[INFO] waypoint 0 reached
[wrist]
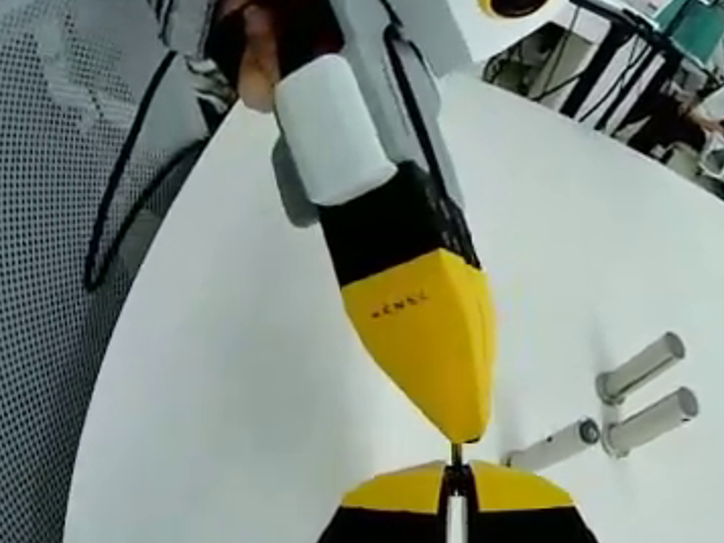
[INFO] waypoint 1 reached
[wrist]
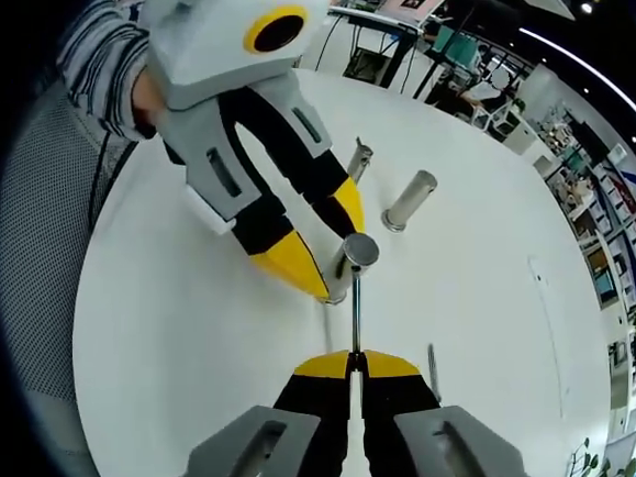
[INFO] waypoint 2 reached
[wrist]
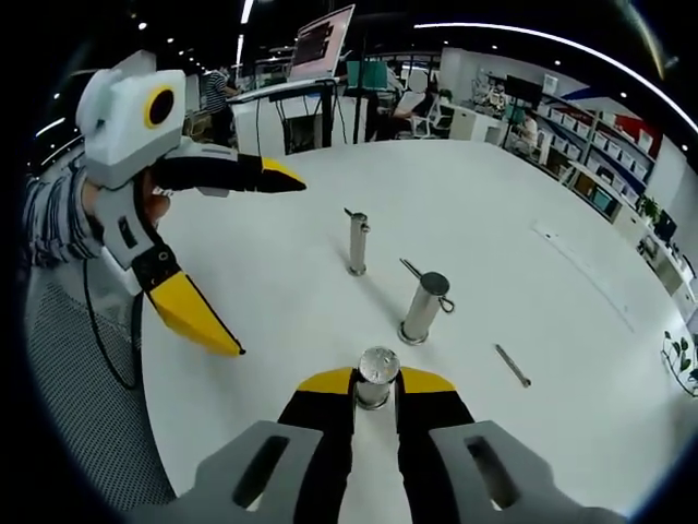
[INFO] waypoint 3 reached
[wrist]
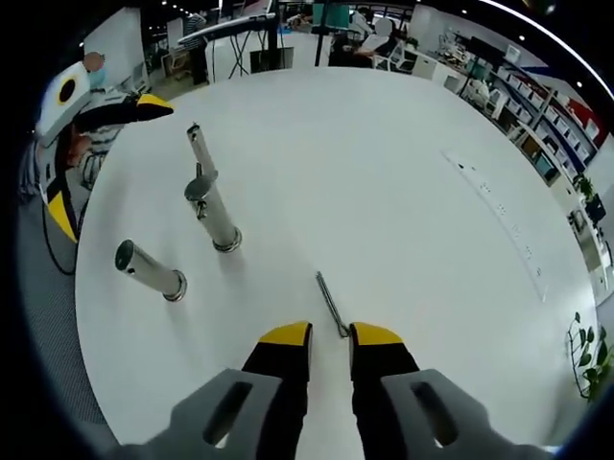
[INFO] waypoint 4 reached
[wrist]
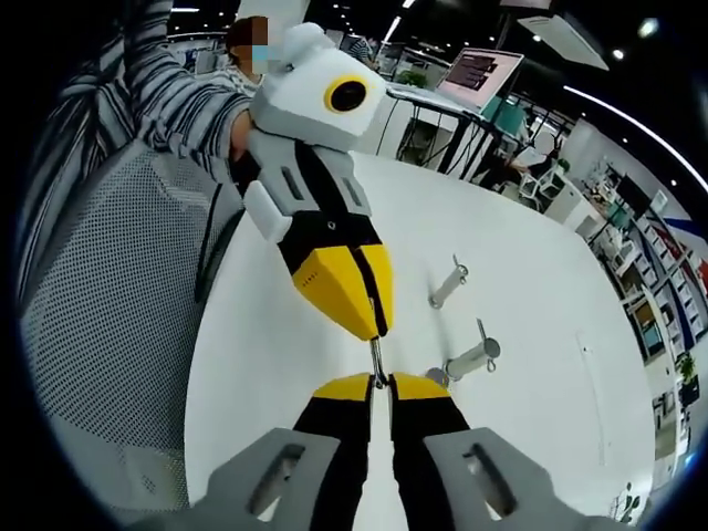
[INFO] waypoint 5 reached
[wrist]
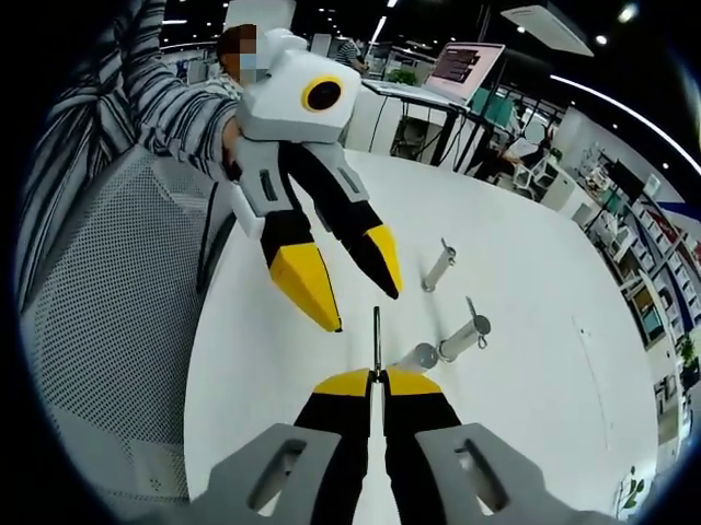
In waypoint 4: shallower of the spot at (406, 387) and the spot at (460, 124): the spot at (406, 387)
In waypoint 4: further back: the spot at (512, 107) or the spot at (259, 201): the spot at (512, 107)
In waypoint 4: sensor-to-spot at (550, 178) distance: 2363 millimetres
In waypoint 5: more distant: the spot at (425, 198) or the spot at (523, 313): the spot at (425, 198)
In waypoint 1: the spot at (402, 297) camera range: 180 millimetres
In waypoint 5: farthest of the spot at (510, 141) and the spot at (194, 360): the spot at (510, 141)
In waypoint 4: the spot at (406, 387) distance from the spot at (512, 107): 1846 millimetres
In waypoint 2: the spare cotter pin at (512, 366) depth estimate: 157 millimetres
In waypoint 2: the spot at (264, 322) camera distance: 179 millimetres
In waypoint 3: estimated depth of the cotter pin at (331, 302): 142 millimetres
